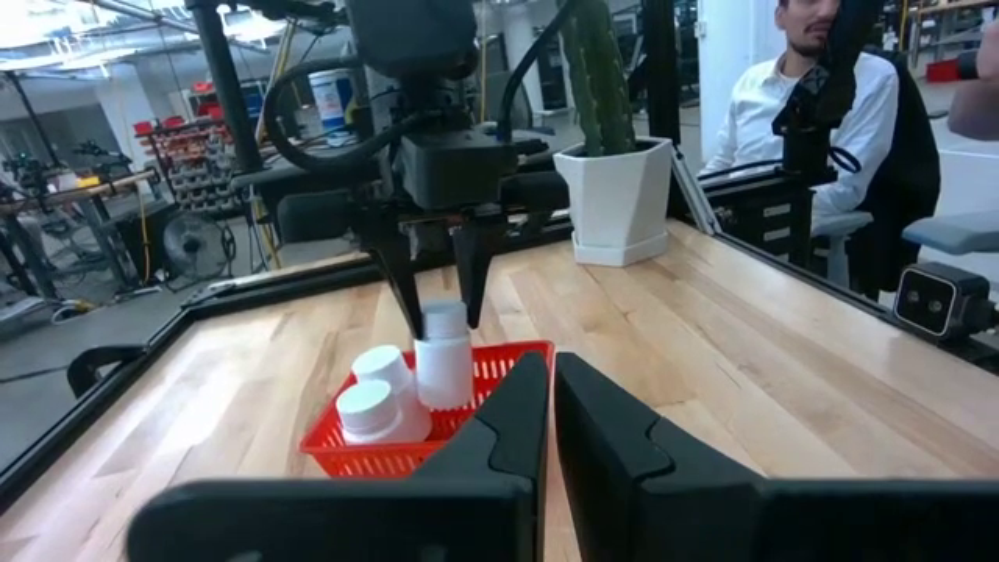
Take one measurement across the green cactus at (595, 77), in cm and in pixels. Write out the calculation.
Real size ≈ 5.9 cm
Edge pixels: (572, 83), (622, 72)
Size in pixels = √((622 − 572)² + (83 − 72)²) = 51 px
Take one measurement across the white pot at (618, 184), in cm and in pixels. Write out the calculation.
Real size ≈ 12.6 cm
Edge pixels: (613, 157), (627, 263)
Size in pixels = √((627 − 613)² + (263 − 157)²) = 107 px
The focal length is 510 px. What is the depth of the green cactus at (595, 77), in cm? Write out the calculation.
Depth = focal length × real size ÷ size in pixels = 510 × 5.9 ÷ 51 = 59.0 cm
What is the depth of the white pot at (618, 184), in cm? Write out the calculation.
Depth = focal length × real size ÷ size in pixels = 510 × 12.6 ÷ 107 = 60.1 cm
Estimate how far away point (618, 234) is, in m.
0.600
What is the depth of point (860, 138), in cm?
95.3
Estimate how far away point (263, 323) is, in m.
0.645
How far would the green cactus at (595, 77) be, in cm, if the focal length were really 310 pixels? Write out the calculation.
Depth = focal length × real size ÷ size in pixels = 310 × 5.9 ÷ 51 = 35.9 cm
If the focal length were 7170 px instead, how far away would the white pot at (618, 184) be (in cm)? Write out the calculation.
Depth = focal length × real size ÷ size in pixels = 7170 × 12.6 ÷ 107 = 844.3 cm
